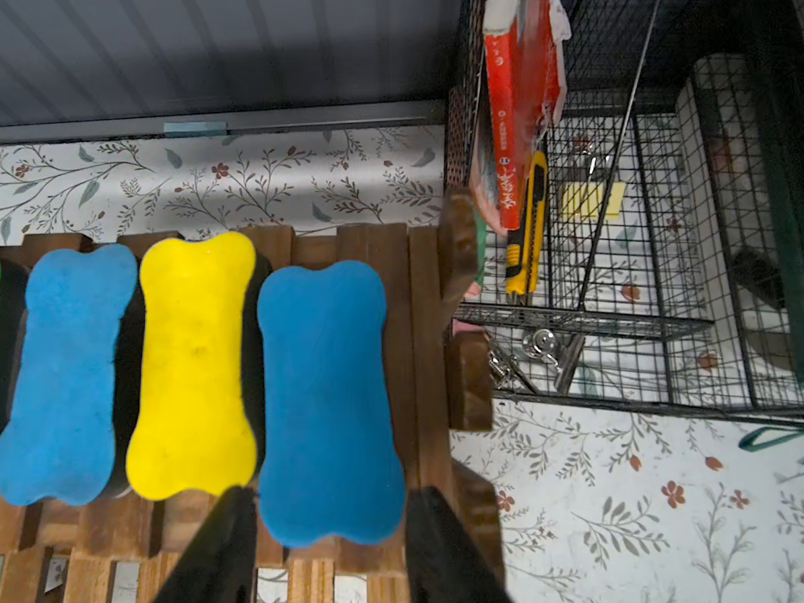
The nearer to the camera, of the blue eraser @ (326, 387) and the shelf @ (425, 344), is the blue eraser.
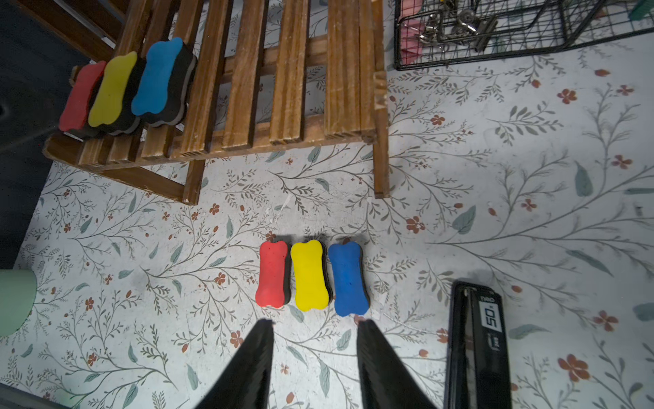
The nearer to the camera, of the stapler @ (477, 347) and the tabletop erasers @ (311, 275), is the stapler.
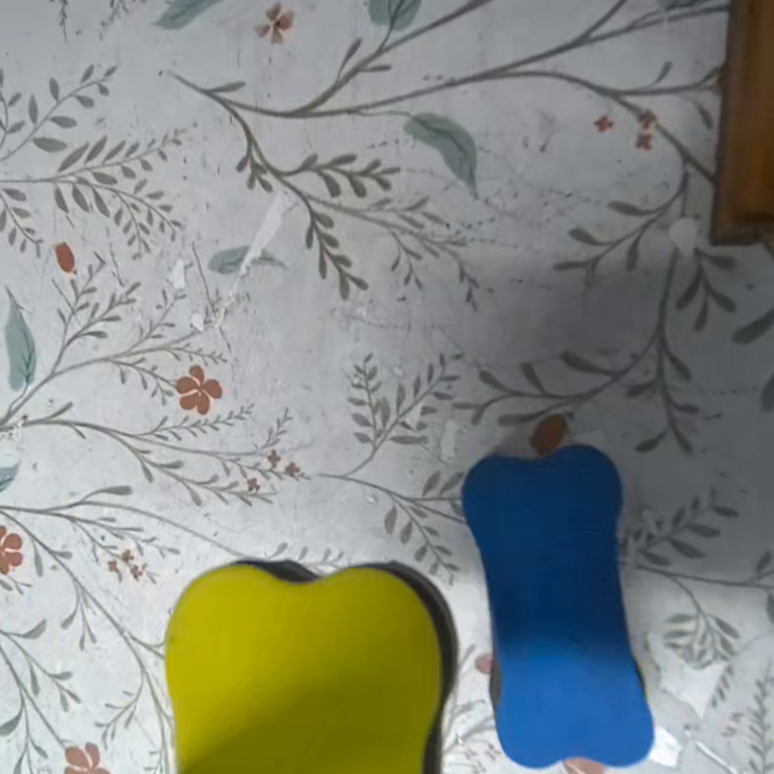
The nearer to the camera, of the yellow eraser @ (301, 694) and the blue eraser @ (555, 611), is the yellow eraser.
